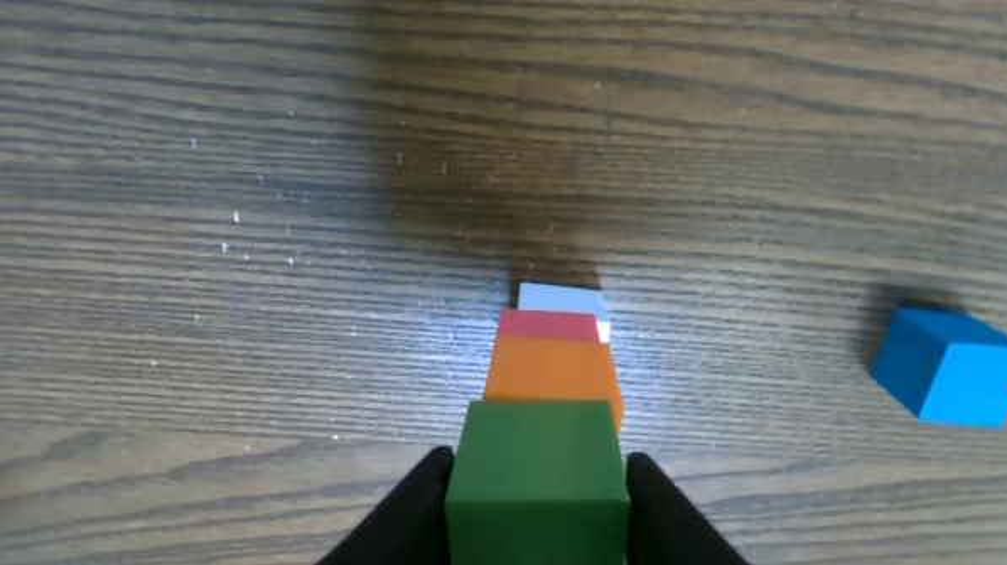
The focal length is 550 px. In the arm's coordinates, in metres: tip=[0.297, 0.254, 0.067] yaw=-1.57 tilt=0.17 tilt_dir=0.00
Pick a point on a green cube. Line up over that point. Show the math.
Green cube: at (537, 469)
Spot straight below the gripper: (539, 478)
Gap right in the image ≈ -0.001 m
Gap up in the image ≈ 0.010 m
Image right, in the arm's axes = (cos(yaw), sin(yaw)) = (cos(-1.57), sin(-1.57)) = (0.001, -1.000)
Image up, in the arm's axes = (-sin(yaw), cos(yaw)) = (1.000, 0.001)
Move = gap right * image right + gap up * image up = -0.001 * (0.001, -1.000) + 0.010 * (1.000, 0.001) = (0.010, 0.001) m
New position = tip + move = (0.297, 0.254) + (0.010, 0.001) = (0.307, 0.255) m
Length of the move = sqrt(0.010^2 + 0.001^2) = 0.010 m
Lined up to begin with (within 0.02 m)? 0.010 < 0.02, so yes
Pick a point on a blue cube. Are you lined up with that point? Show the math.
Blue cube: at (950, 360)
Spot straight below the gripper: (539, 478)
Gap right in the image ≈ 0.115 m
Gap up in the image ≈ 0.000 m
Image right, in the arm's axes = (cos(yaw), sin(yaw)) = (cos(-1.57), sin(-1.57)) = (0.001, -1.000)
Image up, in the arm's axes = (-sin(yaw), cos(yaw)) = (1.000, 0.001)
Move = gap right * image right + gap up * image up = 0.115 * (0.001, -1.000) + 0.000 * (1.000, 0.001) = (0.000, -0.115) m
New position = tip + move = (0.297, 0.254) + (0.000, -0.115) = (0.297, 0.139) m
Length of the move = sqrt(0.000^2 + (-0.115)^2) = 0.115 m
Lined up (within 0.02 m)? 0.115 >= 0.02, so no
